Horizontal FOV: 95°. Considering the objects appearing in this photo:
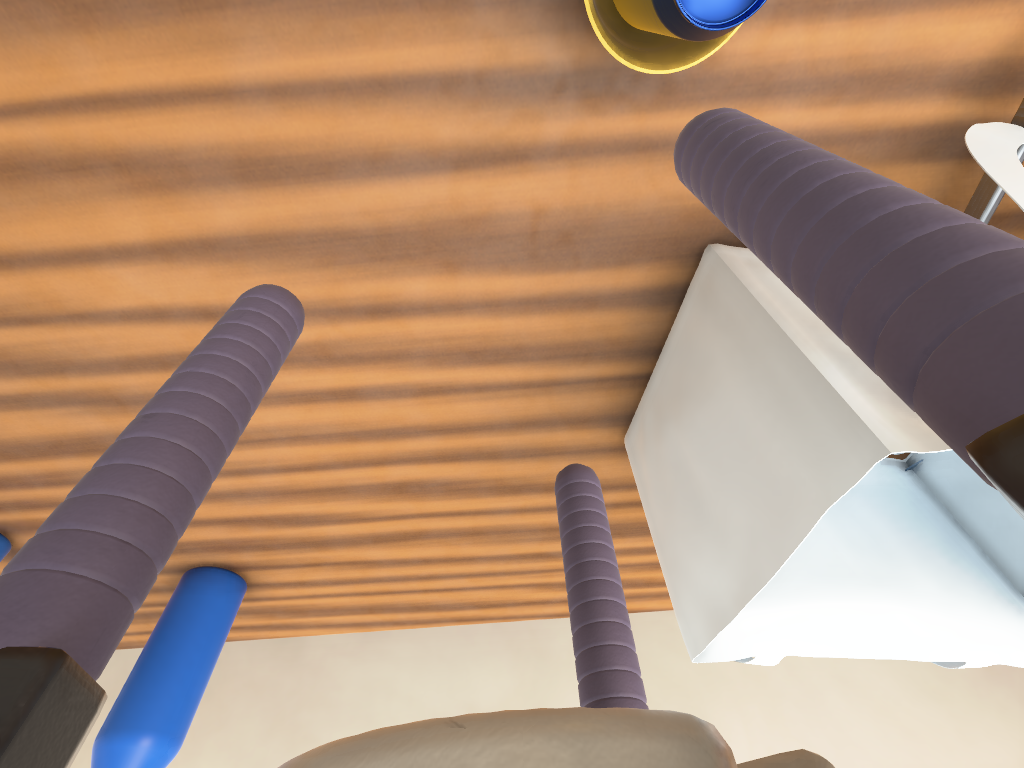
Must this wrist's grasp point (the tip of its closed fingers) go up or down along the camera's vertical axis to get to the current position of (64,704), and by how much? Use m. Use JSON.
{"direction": "down", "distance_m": 0.054}

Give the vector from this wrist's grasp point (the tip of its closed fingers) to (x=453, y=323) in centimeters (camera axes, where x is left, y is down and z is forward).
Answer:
(5.2, -3.7, 26.7)

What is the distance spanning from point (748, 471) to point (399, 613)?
0.642m

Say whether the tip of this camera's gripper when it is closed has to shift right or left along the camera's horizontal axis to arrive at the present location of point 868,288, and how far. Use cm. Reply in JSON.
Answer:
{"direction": "right", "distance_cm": 3.6}

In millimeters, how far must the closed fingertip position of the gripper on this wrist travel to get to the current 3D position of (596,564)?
74

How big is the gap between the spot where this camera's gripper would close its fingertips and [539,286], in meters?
0.256

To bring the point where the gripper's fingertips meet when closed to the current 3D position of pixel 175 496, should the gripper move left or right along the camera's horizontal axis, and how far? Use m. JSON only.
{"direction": "left", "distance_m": 0.056}

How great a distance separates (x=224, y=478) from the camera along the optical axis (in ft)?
1.728

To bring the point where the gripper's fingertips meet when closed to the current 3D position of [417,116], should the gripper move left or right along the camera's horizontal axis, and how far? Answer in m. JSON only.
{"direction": "left", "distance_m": 0.063}

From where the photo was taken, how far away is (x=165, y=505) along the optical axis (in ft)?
0.244

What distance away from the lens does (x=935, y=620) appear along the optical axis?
38.4 cm

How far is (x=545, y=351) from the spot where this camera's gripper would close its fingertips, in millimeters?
290

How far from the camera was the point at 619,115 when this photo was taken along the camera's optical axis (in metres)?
0.309

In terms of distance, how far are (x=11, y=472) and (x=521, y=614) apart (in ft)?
2.205

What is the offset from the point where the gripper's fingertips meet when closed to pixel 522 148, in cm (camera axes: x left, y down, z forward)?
(-0.6, -14.5, 18.0)

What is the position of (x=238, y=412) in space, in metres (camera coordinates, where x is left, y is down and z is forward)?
(0.055, 0.006, 0.094)

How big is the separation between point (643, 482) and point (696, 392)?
0.123m

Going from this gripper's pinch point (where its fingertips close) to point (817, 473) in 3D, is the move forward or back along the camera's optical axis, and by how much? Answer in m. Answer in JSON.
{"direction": "forward", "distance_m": 0.089}

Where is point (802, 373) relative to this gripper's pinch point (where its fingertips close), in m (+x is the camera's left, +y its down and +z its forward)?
(-0.152, 0.010, 0.108)

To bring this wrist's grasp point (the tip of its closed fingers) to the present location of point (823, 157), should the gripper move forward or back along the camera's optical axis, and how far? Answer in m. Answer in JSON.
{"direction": "back", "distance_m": 0.074}
